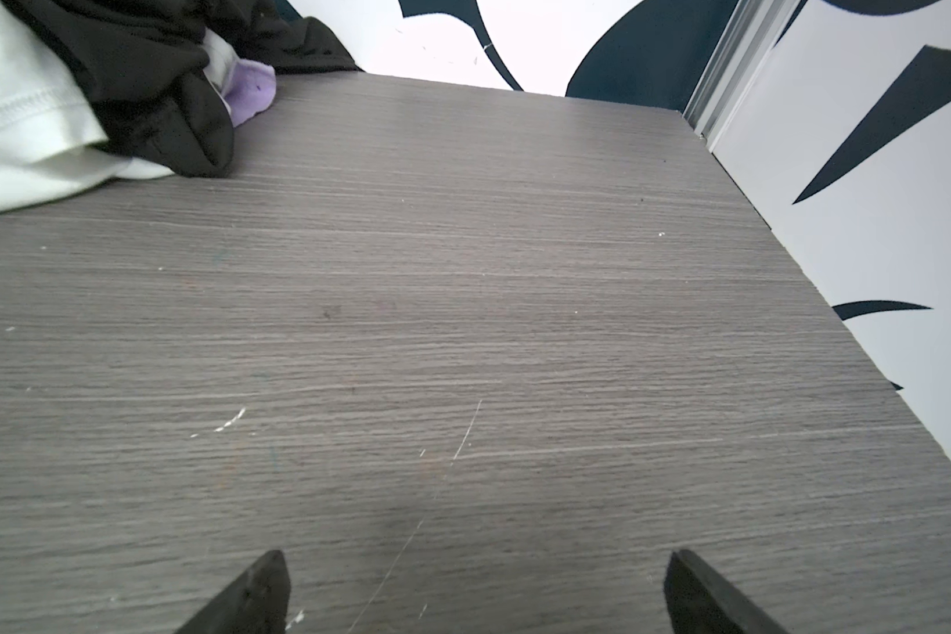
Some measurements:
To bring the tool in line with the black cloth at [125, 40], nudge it left.
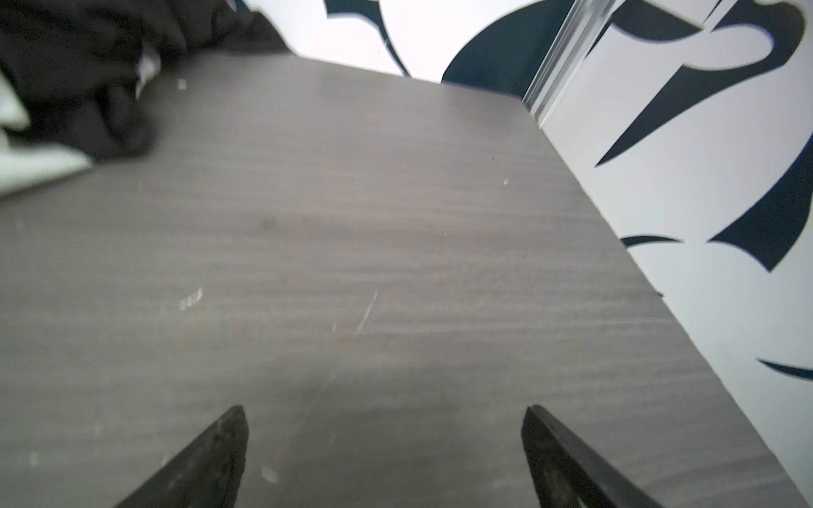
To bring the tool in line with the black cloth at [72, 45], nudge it left.
